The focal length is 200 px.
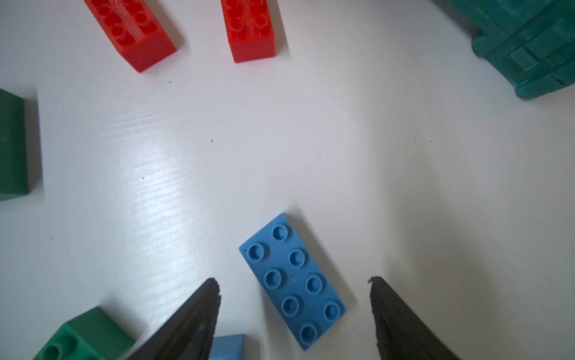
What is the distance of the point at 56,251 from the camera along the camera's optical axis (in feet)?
0.413

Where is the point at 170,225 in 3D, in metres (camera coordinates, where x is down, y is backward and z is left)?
(0.030, -0.134, 0.080)

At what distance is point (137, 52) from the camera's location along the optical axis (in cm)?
13.4

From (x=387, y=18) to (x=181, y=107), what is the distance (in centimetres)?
18.7

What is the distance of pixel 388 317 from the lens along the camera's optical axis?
80mm

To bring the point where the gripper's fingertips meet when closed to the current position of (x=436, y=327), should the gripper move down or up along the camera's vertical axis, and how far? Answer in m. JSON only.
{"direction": "down", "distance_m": 0.047}

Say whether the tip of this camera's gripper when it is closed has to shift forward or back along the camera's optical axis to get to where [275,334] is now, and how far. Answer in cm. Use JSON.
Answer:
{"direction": "forward", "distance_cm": 3.5}

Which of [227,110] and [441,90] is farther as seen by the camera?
[441,90]

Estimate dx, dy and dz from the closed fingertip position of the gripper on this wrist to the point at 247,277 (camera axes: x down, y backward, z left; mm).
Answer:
(11, -38, 29)

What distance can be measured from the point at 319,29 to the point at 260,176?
126 mm

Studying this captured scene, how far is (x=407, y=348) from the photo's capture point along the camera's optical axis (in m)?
0.068

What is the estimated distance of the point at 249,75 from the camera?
0.155 m

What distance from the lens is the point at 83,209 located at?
13.1 cm

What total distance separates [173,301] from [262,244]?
70 mm

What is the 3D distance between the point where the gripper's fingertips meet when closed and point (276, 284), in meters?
0.020

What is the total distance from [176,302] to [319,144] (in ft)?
0.451

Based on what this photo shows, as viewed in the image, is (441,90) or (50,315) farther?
(441,90)

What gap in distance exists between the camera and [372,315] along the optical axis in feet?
0.449

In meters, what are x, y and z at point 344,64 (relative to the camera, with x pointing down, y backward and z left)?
(-0.086, -0.165, -0.044)

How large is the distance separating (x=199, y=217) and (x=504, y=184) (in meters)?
0.236

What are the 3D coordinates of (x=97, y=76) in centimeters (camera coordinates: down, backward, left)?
(-6.8, -14.5, 13.9)

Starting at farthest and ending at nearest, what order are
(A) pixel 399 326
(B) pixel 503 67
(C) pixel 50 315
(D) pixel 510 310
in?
(B) pixel 503 67 → (D) pixel 510 310 → (C) pixel 50 315 → (A) pixel 399 326

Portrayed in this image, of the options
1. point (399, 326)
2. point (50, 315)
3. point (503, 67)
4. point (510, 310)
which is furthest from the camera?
point (503, 67)

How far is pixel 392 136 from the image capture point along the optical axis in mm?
158

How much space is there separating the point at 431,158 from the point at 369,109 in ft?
0.197

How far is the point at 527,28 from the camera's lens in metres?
0.139

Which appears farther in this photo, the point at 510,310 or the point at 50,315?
the point at 510,310
